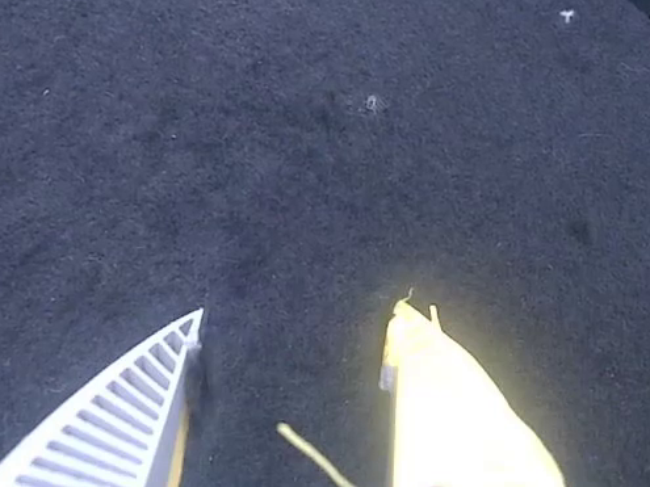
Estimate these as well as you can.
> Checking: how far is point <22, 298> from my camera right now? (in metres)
It's about 0.165 meters away.
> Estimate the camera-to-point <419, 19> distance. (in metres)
0.287 meters.
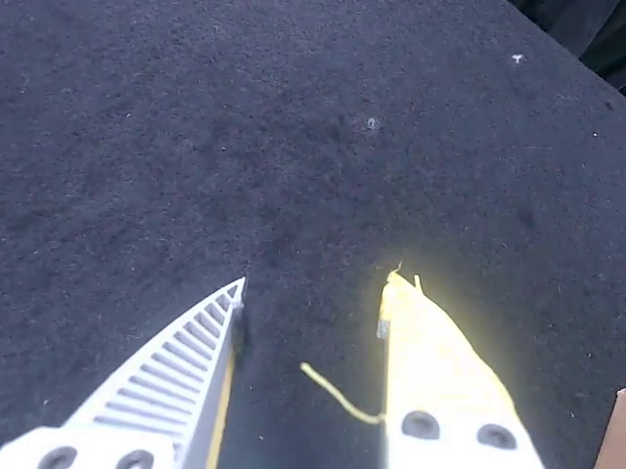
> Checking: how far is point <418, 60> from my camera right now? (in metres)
It's about 0.286 meters away.
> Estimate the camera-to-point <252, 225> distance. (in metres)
0.197 meters.
